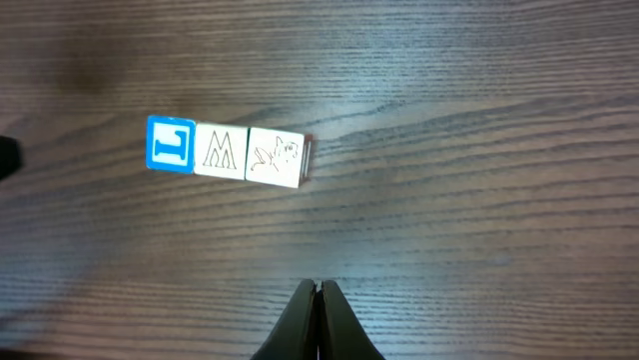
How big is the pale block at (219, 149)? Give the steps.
Physical size ≈ 2.9 cm
Edges: (217, 176), (222, 125)
Size in the image = √((222 − 217)² + (176 − 125)²) = 51 px
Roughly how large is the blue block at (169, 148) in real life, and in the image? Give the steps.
Physical size ≈ 3.0 cm
Edges: (168, 170), (172, 118)
Size in the image = √((172 − 168)² + (170 − 118)²) = 52 px
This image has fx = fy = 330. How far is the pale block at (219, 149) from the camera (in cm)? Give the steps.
Distance = focal length × physical size ÷ size in the image = 330 × 2.9 ÷ 51 = 18.8 cm
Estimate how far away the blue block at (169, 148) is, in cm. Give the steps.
Distance = focal length × physical size ÷ size in the image = 330 × 3.0 ÷ 52 = 19.0 cm
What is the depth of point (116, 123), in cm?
22.1
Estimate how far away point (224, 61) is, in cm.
20.5
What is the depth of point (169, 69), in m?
0.210
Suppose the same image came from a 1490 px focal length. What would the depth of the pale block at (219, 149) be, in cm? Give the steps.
Distance = focal length × physical size ÷ size in the image = 1490 × 2.9 ÷ 51 = 84.7 cm
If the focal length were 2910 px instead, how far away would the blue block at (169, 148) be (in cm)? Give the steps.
Distance = focal length × physical size ÷ size in the image = 2910 × 3.0 ÷ 52 = 167.9 cm
